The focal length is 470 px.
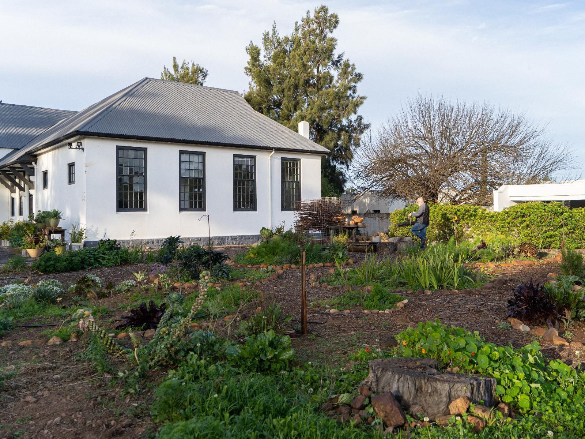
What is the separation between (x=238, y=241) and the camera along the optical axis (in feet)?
58.5

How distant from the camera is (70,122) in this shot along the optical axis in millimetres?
20094

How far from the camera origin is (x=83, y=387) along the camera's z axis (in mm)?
3314

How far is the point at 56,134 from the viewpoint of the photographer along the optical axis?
58.8 feet

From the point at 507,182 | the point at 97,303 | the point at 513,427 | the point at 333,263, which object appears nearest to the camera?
the point at 513,427

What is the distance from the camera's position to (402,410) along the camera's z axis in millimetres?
2928

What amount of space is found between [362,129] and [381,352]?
2806cm

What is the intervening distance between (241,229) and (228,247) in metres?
1.81

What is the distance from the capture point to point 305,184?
64.7 ft

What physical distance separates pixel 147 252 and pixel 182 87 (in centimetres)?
1023

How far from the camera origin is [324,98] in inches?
1174

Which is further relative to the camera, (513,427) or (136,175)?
(136,175)

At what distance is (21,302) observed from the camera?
5.98 m

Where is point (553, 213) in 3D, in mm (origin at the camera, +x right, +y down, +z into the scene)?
(7217, -157, 13000)

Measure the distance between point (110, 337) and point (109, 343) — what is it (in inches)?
9.7

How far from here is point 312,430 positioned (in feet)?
8.42

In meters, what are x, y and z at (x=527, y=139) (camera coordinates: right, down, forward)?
(11.58, -3.92, 23.12)

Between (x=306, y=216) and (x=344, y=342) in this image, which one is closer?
(x=344, y=342)

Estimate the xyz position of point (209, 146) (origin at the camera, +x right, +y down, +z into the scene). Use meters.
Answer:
(-3.01, -2.67, 17.06)

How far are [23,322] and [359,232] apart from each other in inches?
724

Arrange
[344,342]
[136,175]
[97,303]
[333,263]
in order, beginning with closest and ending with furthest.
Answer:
[344,342], [97,303], [333,263], [136,175]

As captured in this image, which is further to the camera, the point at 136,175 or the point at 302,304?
the point at 136,175

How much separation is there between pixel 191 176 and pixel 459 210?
9.18 metres
